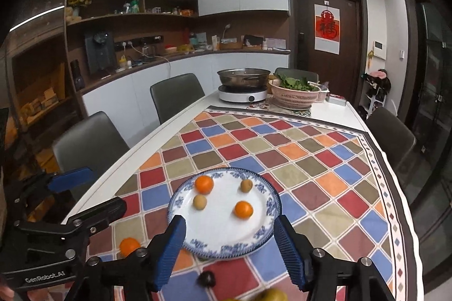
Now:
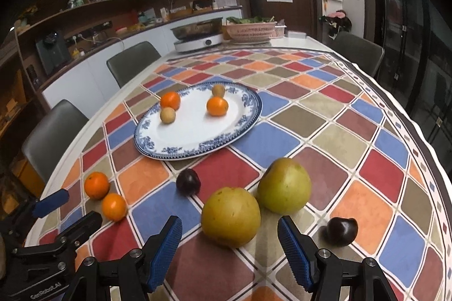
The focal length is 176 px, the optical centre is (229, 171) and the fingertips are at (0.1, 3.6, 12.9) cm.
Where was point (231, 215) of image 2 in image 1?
out of view
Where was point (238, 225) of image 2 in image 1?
out of view
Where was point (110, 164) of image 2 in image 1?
[142, 228]
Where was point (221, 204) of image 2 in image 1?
out of view
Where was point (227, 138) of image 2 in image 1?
[244, 251]
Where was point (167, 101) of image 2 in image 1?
[201, 186]
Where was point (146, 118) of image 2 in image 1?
[179, 193]
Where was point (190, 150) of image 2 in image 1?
[213, 252]
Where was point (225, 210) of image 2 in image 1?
out of view
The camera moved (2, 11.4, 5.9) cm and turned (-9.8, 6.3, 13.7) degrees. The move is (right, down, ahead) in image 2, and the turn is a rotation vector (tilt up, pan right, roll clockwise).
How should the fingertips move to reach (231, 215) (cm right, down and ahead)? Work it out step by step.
Same point in image 1: out of view, so can't triangulate
Estimated depth ≈ 11.9 cm
Right of the camera = (x − centre x) × depth / focal length = (231 − 229) × 11.9 / 176 = 0.1 cm
Down from the camera = (y − centre y) × depth / focal length = (215 − 171) × 11.9 / 176 = 3.0 cm
From the fingertips = (right, down, depth) − fingertips = (0.1, 3.0, 11.9) − (0.1, 3.6, 12.9) = (0.0, -0.6, -1.0) cm
Between the fingers? yes
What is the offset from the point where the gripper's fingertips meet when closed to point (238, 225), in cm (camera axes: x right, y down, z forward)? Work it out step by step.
Same point in image 1: out of view, so can't triangulate
Estimated depth ≈ 11.9 cm
Right of the camera = (x − centre x) × depth / focal length = (238 − 229) × 11.9 / 176 = 0.6 cm
Down from the camera = (y − centre y) × depth / focal length = (225 − 171) × 11.9 / 176 = 3.7 cm
From the fingertips = (right, down, depth) − fingertips = (0.6, 3.7, 11.9) − (0.1, 3.6, 12.9) = (0.5, 0.1, -1.0) cm
Between the fingers? yes
